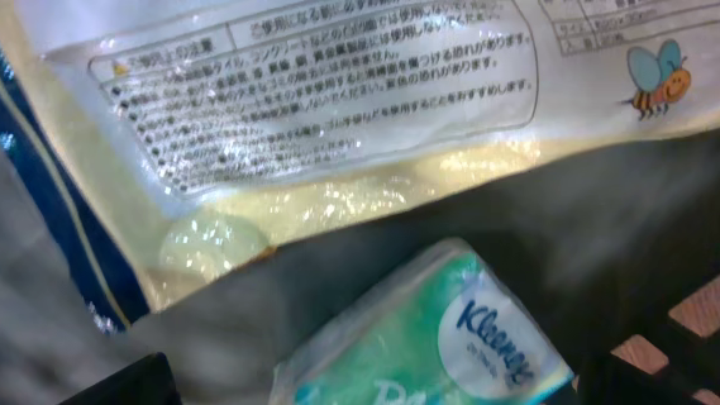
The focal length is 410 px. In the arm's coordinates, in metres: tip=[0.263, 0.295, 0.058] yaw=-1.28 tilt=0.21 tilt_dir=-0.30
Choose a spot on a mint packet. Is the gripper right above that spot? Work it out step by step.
Mint packet: at (433, 362)
Spot straight below the gripper: (373, 359)
Error right in the picture ≈ 0.015 m
Error up in the picture ≈ 0.000 m
Picture right, in the arm's axes = (cos(yaw), sin(yaw)) = (cos(-1.28), sin(-1.28)) = (0.287, -0.958)
Picture up, in the arm's axes = (-sin(yaw), cos(yaw)) = (0.958, 0.287)
Move = error right × picture right + error up × picture up = 0.015 × (0.287, -0.958) + 0.000 × (0.958, 0.287) = (0.004, -0.014) m
New position = tip + move = (0.263, 0.295) + (0.004, -0.014) = (0.267, 0.281) m
Length of the move = √(0.004² + (-0.014)²) = 0.015 m
Lined up (within 0.02 m)? 0.015 < 0.02, so yes
